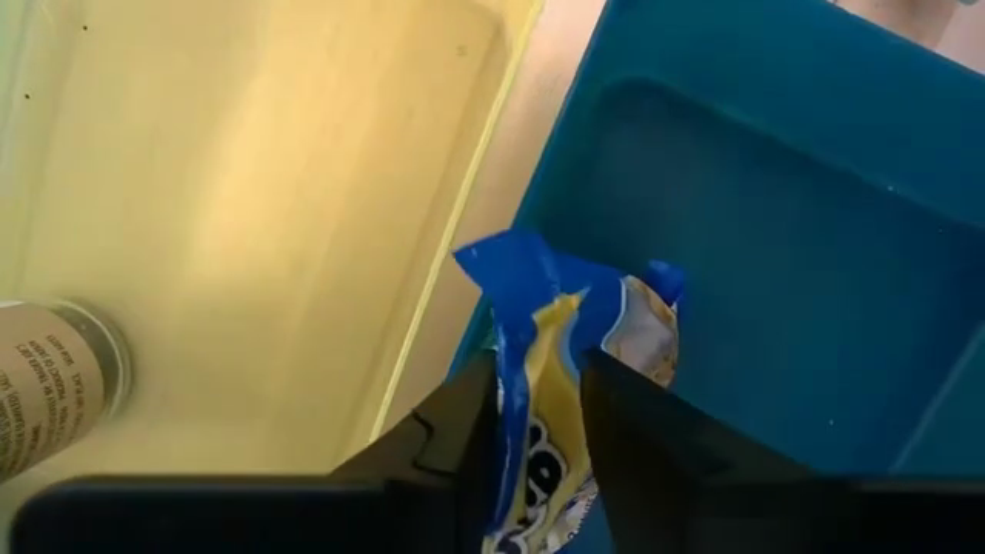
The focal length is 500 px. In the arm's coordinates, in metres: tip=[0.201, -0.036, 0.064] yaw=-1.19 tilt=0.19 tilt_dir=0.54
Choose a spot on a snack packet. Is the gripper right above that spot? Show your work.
Snack packet: at (542, 403)
Spot straight below the gripper: (543, 368)
Gap right in the image ≈ -0.001 m
Gap up in the image ≈ -0.001 m
Image right, in the arm's axes = (cos(yaw), sin(yaw)) = (cos(-1.19), sin(-1.19)) = (0.372, -0.928)
Image up, in the arm's axes = (-sin(yaw), cos(yaw)) = (0.928, 0.372)
Move = gap right · image right + gap up · image up = -0.001 · (0.372, -0.928) + (-0.001) · (0.928, 0.372) = (-0.001, 0.001) m
Target = tip + move = (0.201, -0.036) + (-0.001, 0.001) = (0.200, -0.035) m
Length of the move = √((-0.001)² + 0.001²) = 0.001 m
Lined up (within 0.02 m)? 0.001 < 0.02, so yes
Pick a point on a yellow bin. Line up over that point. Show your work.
Yellow bin: at (263, 200)
Spot straight below the gripper: (543, 368)
Gap right in the image ≈ -0.101 m
Gap up in the image ≈ 0.037 m
Image right, in the arm's axes = (cos(yaw), sin(yaw)) = (cos(-1.19), sin(-1.19)) = (0.372, -0.928)
Image up, in the arm's axes = (-sin(yaw), cos(yaw)) = (0.928, 0.372)
Move = gap right · image right + gap up · image up = -0.101 · (0.372, -0.928) + 0.037 · (0.928, 0.372) = (-0.003, 0.107) m
Target = tip + move = (0.201, -0.036) + (-0.003, 0.107) = (0.198, 0.071) m
Length of the move = √((-0.003)² + 0.107²) = 0.107 m
Already lined up (within 0.02 m)? 0.107 ≥ 0.02, so no
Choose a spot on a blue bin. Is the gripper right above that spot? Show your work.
Blue bin: at (770, 293)
Spot straight below the gripper: (543, 368)
Gap right in the image ≈ 0.089 m
Gap up in the image ≈ 0.002 m
Image right, in the arm's axes = (cos(yaw), sin(yaw)) = (cos(-1.19), sin(-1.19)) = (0.372, -0.928)
Image up, in the arm's axes = (-sin(yaw), cos(yaw)) = (0.928, 0.372)
Move = gap right · image right + gap up · image up = 0.089 · (0.372, -0.928) + 0.002 · (0.928, 0.372) = (0.035, -0.082) m
Target = tip + move = (0.201, -0.036) + (0.035, -0.082) = (0.236, -0.118) m
Length of the move = √(0.035² + (-0.082)²) = 0.089 m
Lined up (within 0.02 m)? 0.089 ≥ 0.02, so no
